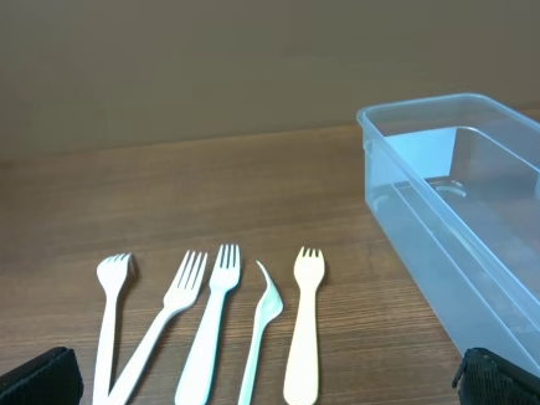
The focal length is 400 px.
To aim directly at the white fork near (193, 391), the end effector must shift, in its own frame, down.
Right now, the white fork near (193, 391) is 19.4 centimetres from the gripper tips.
